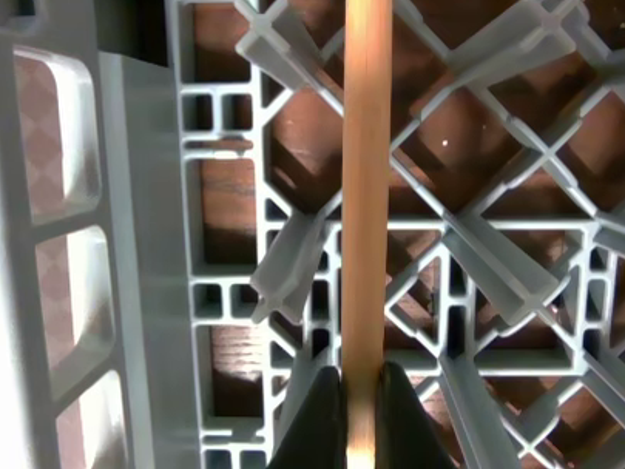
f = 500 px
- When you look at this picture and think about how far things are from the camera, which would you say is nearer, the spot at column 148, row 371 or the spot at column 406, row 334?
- the spot at column 148, row 371
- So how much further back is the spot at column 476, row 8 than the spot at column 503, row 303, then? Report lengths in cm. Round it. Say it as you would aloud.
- six centimetres
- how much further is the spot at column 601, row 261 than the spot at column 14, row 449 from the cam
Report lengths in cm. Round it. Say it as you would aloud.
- six centimetres
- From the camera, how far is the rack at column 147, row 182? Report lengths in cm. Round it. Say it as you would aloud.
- fifteen centimetres
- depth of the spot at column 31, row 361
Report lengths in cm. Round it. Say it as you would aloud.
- eleven centimetres
